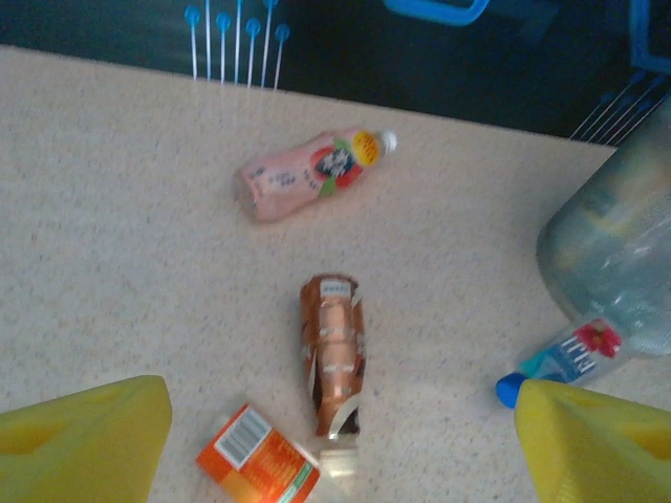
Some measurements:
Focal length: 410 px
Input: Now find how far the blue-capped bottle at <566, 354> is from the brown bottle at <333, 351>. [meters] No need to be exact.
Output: 0.23
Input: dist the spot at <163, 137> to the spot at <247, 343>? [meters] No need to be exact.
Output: 0.28
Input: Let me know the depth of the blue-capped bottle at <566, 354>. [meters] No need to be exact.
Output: 0.39
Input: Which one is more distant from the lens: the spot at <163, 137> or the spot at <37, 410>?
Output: spot at <163, 137>
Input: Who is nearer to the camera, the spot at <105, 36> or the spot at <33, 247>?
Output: spot at <33, 247>
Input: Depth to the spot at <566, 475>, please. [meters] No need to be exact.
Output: 0.07
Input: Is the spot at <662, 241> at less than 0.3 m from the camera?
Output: No.
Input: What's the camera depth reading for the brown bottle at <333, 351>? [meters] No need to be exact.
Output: 0.34
